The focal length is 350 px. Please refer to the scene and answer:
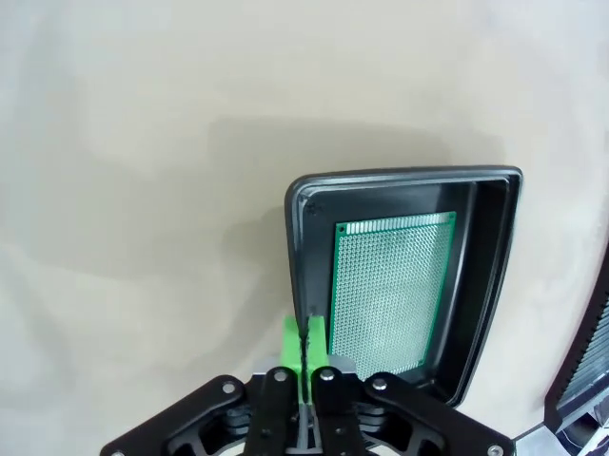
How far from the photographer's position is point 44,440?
0.631 feet

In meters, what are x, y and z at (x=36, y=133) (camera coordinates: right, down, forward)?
(-0.133, -0.049, 0.128)

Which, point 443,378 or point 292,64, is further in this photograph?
point 443,378

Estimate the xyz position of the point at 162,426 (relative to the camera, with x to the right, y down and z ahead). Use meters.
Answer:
(-0.043, 0.059, 0.086)

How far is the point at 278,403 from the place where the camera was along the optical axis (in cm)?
10.2

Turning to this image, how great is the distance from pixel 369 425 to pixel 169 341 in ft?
0.419

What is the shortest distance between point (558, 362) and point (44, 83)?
520mm

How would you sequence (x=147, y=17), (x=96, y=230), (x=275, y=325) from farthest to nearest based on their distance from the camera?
1. (x=275, y=325)
2. (x=96, y=230)
3. (x=147, y=17)

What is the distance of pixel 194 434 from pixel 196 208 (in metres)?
0.105

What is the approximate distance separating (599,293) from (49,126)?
477mm

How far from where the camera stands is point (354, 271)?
0.183m

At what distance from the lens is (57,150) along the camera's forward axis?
0.440ft

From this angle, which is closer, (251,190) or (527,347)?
(251,190)

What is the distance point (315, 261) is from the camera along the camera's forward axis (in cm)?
17.2

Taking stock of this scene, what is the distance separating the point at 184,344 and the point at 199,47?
0.160 metres

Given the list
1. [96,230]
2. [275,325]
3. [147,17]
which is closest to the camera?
[147,17]

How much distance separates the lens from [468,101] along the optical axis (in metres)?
0.170

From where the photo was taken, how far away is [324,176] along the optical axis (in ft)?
0.418

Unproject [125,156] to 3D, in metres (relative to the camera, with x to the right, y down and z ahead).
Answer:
(-0.085, -0.036, 0.144)

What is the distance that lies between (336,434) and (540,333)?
291mm

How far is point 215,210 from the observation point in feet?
0.536

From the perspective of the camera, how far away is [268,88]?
148mm

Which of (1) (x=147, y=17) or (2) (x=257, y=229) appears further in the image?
(2) (x=257, y=229)
